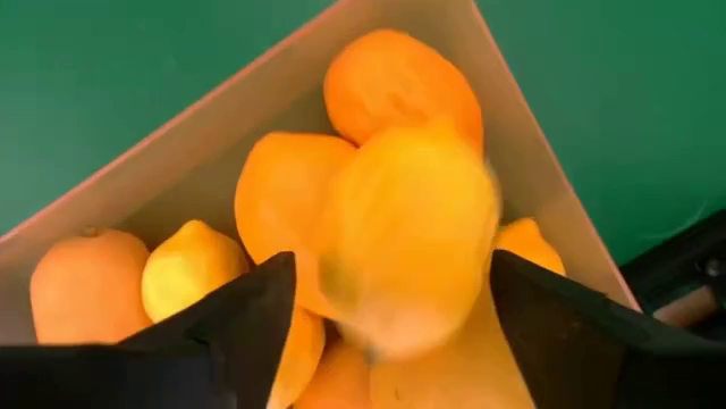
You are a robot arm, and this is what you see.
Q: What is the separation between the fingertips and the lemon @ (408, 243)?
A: roughly 1.0 cm
